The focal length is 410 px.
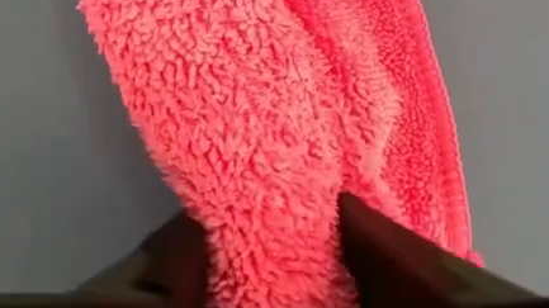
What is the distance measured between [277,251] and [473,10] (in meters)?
0.124

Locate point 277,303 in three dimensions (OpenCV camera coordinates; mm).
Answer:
(0, 30, 83)

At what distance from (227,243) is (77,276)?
0.055m

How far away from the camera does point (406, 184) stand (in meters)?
0.131

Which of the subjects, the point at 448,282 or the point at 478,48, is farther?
the point at 478,48

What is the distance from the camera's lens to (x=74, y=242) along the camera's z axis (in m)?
0.111

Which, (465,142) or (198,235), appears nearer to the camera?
(198,235)

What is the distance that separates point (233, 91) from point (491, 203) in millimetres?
107

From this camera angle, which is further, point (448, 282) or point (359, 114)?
point (359, 114)

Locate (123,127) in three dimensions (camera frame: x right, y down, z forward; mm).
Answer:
(-45, -8, 117)

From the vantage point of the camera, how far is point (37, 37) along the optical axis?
0.366 feet

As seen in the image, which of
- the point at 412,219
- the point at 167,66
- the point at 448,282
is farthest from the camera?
the point at 412,219

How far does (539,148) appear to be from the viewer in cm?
15.9

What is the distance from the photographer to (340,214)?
0.095 meters

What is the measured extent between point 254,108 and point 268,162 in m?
0.013

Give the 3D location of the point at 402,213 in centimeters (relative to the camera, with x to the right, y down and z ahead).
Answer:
(3.8, 1.8, 12.6)

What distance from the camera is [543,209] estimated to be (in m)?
0.157

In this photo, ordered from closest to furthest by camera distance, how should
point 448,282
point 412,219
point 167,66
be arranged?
point 448,282, point 167,66, point 412,219

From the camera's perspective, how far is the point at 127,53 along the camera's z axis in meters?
0.091

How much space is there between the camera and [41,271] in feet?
0.355

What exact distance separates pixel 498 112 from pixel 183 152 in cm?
12.1

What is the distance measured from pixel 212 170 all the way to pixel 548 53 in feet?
0.475

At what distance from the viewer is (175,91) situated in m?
0.091
